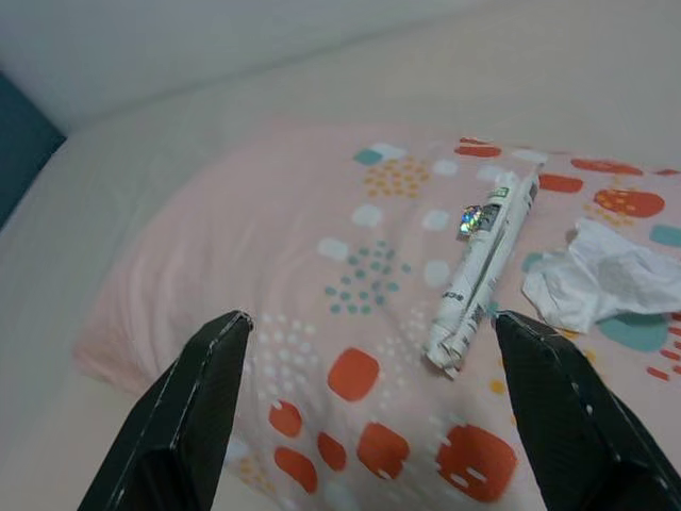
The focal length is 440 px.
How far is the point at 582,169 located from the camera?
31.5cm

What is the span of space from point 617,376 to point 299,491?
0.694 ft

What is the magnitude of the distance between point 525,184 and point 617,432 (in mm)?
252

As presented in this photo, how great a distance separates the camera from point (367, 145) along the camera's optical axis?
1.312 feet

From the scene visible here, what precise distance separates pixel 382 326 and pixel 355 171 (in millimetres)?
153

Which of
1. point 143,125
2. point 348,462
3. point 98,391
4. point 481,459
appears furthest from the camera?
point 143,125

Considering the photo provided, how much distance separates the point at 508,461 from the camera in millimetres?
212

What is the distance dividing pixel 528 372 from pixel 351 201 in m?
0.27

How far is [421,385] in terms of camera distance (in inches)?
9.68

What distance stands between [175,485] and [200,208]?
368 mm

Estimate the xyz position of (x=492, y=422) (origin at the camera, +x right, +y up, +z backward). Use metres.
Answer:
(0.078, -0.088, -0.223)

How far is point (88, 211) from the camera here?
0.82 meters

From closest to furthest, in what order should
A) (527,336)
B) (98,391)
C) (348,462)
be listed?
(527,336) → (348,462) → (98,391)

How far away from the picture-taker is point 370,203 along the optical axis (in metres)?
0.34

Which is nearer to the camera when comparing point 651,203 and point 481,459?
point 481,459

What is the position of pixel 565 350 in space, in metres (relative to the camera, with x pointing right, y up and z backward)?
(0.044, -0.020, -0.085)

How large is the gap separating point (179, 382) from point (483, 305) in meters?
0.19

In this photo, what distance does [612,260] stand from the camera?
0.23 m

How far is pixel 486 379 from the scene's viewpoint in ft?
0.76

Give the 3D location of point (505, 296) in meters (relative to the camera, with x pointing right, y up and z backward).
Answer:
(0.096, -0.026, -0.251)

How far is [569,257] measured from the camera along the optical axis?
23.8 cm

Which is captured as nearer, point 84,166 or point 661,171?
point 661,171
